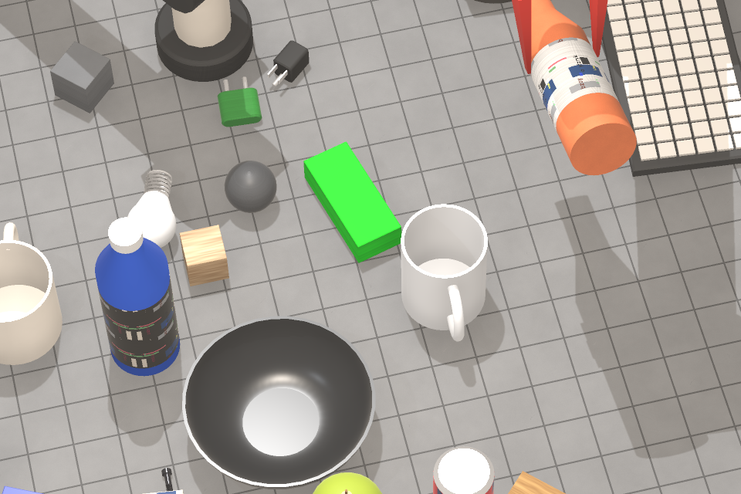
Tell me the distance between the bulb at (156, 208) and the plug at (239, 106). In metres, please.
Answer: 0.16
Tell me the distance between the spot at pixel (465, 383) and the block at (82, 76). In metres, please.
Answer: 0.50
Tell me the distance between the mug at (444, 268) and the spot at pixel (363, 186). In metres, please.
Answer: 0.11
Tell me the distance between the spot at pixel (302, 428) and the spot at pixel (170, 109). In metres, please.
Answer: 0.39
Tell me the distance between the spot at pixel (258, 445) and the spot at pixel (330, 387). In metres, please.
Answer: 0.09
